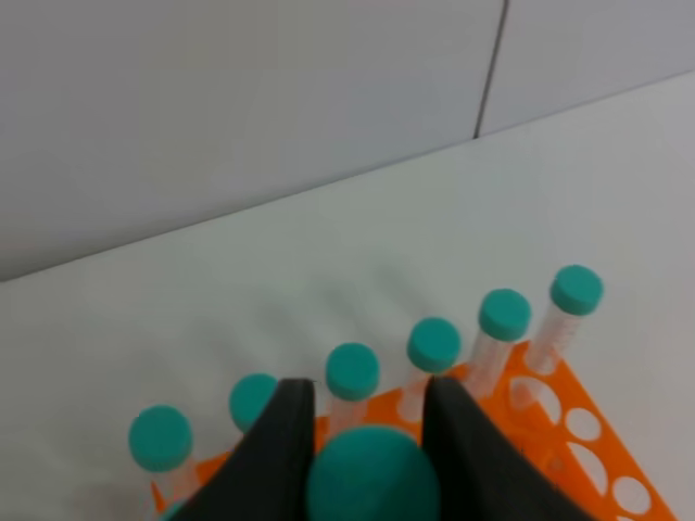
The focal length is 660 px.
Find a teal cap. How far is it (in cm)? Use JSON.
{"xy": [578, 287], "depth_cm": 27.0}
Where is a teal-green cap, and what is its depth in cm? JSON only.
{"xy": [353, 364], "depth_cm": 24.5}
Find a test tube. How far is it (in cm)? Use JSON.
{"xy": [436, 339], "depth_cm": 25.4}
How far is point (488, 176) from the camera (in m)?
0.459
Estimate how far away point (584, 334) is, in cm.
38.2
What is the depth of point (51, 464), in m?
0.321
